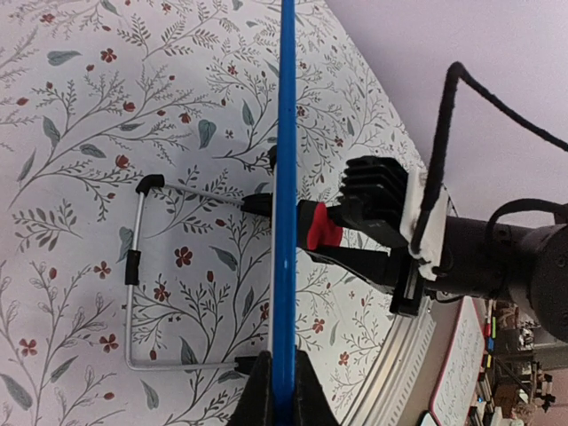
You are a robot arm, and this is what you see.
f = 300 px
Determine whether the spot at pixel [412, 24] is positioned at a distance of less than 100 cm from the camera.

yes

Less than 30 cm between the lens and the spot at pixel [185, 318]?

yes

Give me the range from the camera to the spot at pixel [52, 197].

around 17.9 cm

Guess how far the spot at pixel [534, 108] is from the lens.

around 45.1 cm

